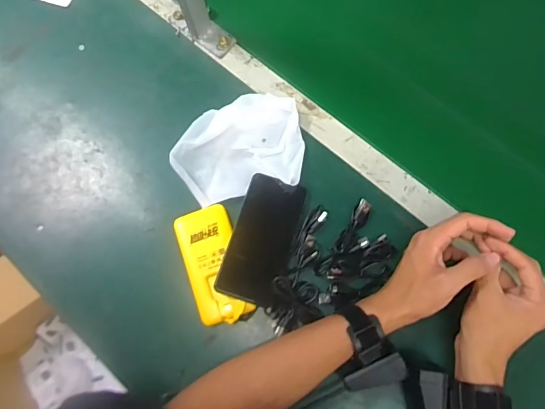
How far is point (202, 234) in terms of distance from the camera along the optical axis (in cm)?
50.9

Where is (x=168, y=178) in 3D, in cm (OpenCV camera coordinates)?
(-14.0, -3.5, 54.6)

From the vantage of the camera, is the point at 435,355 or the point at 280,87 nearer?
the point at 435,355

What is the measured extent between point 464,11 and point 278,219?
0.504m

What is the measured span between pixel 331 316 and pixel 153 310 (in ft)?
0.722

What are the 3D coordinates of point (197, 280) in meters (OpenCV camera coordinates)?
(-0.092, 0.093, 0.498)

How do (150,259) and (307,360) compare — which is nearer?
(307,360)

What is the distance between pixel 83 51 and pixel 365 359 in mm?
569

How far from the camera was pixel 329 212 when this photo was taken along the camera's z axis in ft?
1.716

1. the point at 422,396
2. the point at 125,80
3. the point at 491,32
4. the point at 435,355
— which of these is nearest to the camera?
the point at 422,396

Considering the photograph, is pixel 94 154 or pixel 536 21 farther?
pixel 536 21

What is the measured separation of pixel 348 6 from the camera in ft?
2.420

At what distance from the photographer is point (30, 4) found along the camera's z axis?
2.035ft

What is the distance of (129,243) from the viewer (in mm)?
527

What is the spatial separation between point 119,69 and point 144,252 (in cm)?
27.5

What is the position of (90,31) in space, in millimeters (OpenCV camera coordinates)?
(-275, -261, 611)

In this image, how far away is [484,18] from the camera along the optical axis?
69.0cm

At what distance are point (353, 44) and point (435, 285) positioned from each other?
53.4 centimetres

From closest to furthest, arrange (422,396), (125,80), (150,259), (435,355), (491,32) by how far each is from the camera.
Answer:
(422,396)
(435,355)
(150,259)
(125,80)
(491,32)

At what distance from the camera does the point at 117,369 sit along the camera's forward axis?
484 mm

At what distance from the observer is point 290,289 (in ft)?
1.612

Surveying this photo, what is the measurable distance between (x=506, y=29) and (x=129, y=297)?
711mm

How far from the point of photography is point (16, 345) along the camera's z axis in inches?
42.10
